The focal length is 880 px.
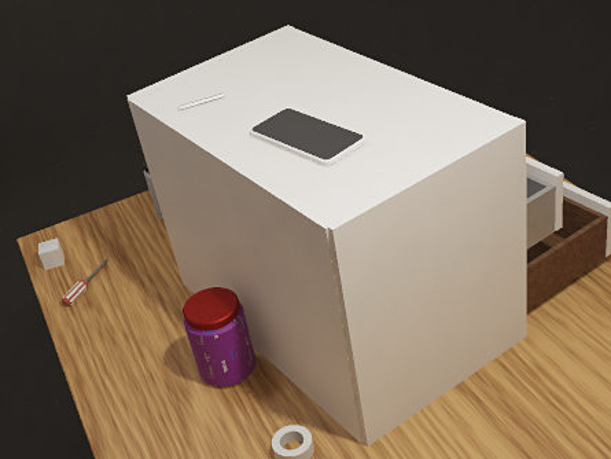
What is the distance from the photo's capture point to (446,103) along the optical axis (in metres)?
1.129

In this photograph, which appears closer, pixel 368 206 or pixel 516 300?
pixel 368 206

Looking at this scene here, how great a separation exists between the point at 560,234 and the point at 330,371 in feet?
1.625

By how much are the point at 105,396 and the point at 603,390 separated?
2.294 ft

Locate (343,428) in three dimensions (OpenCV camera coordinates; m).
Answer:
(0.051, 0.265, 1.172)

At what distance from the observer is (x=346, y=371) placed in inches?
42.41

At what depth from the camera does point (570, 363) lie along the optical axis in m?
1.208

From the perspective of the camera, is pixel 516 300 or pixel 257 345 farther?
pixel 257 345

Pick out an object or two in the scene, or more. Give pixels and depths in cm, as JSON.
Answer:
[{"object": "cube", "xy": [51, 253], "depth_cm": 156.6}, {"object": "phone", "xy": [308, 136], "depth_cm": 109.8}, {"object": "jar", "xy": [218, 337], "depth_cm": 120.9}]

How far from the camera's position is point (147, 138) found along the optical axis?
50.91 inches

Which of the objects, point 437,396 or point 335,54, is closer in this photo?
point 437,396

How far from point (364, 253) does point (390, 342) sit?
151mm

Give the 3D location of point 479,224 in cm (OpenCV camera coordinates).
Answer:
(21.4, -0.6, 109.1)

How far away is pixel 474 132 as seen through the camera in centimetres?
106.1

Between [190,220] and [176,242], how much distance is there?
0.117m

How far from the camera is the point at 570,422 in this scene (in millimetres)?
1125

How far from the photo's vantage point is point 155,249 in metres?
1.581

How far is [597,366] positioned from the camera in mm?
1196
